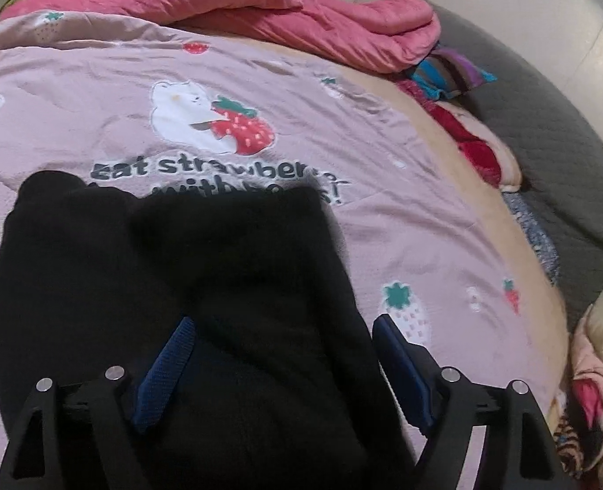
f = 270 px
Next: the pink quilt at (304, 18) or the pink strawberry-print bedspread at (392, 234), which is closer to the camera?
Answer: pink strawberry-print bedspread
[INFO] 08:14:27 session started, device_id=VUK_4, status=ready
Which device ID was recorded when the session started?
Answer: VUK_4
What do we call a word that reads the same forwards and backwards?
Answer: It is called a palindrome.
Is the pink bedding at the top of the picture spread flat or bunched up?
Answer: It is bunched up in a puffy heap.
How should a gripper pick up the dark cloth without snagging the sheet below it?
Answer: Pinch only the top layer, lift gently
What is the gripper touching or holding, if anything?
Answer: Black fabric, apparently at its left jaw
